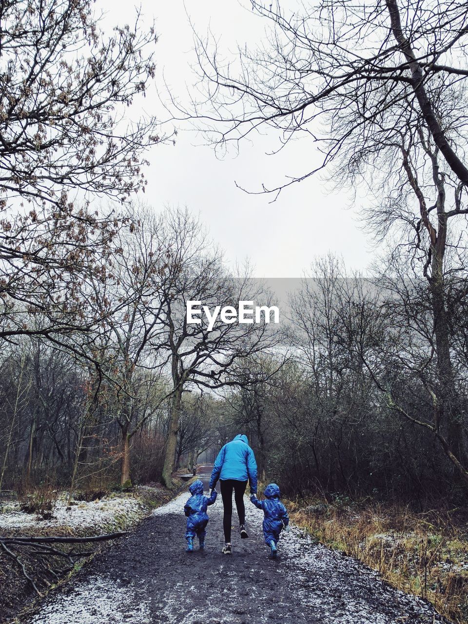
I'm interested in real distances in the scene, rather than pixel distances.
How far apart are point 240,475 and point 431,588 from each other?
281cm

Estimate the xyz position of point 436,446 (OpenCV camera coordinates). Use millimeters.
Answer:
(4785, 3192, 8875)

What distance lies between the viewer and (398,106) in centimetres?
341

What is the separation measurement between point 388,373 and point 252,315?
910 cm

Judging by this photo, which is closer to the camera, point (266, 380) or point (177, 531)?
point (177, 531)

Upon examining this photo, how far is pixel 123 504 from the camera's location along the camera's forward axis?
10.5m

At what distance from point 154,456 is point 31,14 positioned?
748 inches

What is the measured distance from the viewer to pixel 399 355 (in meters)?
7.79

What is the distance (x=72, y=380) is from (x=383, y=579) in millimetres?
24182

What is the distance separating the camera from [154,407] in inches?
563

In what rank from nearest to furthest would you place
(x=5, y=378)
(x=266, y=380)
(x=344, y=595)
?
(x=344, y=595)
(x=266, y=380)
(x=5, y=378)

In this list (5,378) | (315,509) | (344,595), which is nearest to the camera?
(344,595)

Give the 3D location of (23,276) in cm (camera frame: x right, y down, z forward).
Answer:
(-250, -42, 445)

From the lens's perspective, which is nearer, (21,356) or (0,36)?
(0,36)

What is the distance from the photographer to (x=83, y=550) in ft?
20.8

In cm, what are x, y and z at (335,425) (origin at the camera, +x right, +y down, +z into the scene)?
(300, 336, 1110)

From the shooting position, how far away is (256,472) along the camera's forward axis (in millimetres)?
6297

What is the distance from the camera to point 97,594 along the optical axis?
13.3ft

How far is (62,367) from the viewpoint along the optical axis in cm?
2314

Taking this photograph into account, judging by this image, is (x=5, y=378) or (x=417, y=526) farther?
(x=5, y=378)

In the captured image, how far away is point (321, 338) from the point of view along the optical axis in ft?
49.0

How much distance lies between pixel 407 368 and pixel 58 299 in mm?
6624

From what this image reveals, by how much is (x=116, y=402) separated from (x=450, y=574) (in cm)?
696
